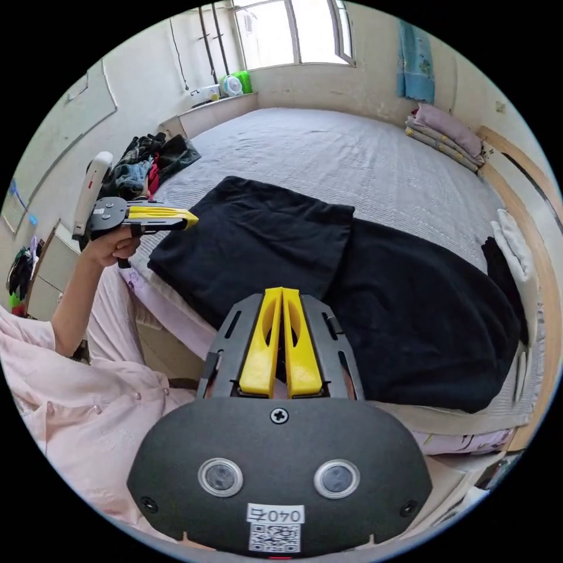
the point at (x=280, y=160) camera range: 498 mm
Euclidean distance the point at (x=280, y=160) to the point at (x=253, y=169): 112 mm
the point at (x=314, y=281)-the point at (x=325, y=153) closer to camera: the point at (x=314, y=281)
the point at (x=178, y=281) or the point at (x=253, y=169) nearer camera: the point at (x=178, y=281)
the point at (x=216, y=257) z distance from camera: 284 mm
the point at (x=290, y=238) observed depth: 281 mm
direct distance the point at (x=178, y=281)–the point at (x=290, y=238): 220 mm
